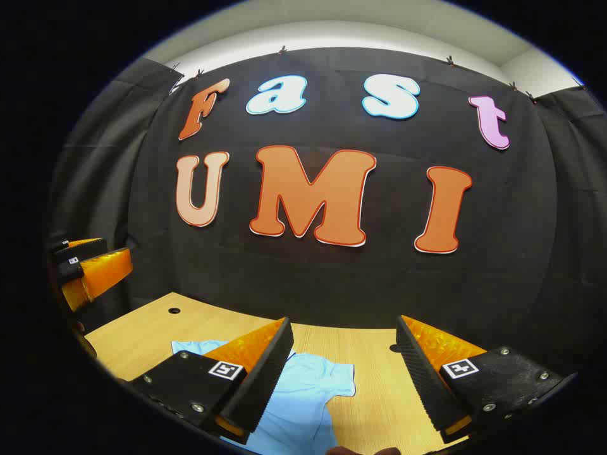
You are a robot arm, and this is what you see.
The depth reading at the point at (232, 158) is 24.9 inches.
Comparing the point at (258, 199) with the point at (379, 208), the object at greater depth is the point at (258, 199).
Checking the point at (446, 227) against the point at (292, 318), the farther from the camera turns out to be the point at (292, 318).
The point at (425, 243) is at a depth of 19.7 inches.
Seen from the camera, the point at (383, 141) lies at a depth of 20.5 inches.
